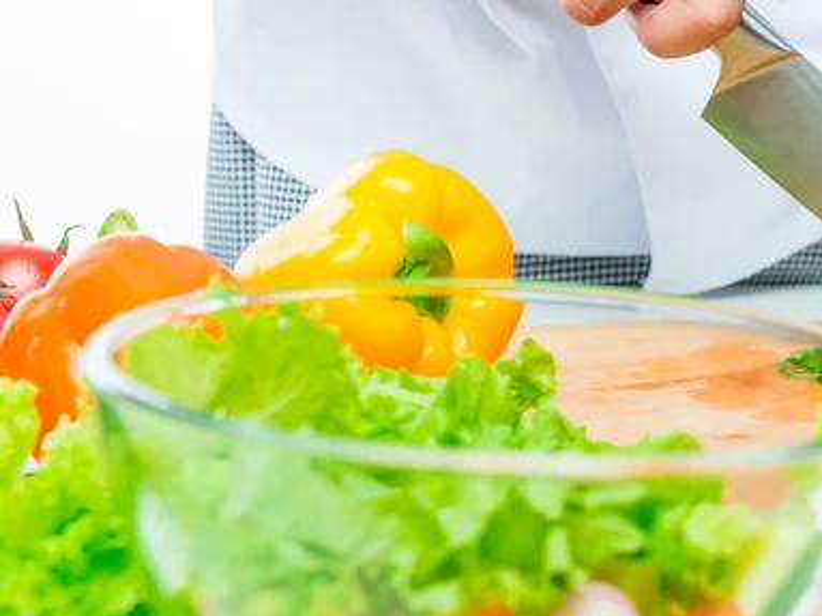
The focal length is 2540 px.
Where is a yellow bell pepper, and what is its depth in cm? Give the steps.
Pixel: (402, 247)
Edge pixels: (286, 222), (522, 305)
Apparent span = sqrt((522 - 286)**2 + (305 - 222)**2) = 250 px
Physical span ~ 10.0 cm
Depth = focal length * physical span / apparent span = 2540 * 10.0 / 250 = 101.6 cm
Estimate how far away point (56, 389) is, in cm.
89.3
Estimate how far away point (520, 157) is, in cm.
131.1
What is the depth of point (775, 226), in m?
1.343
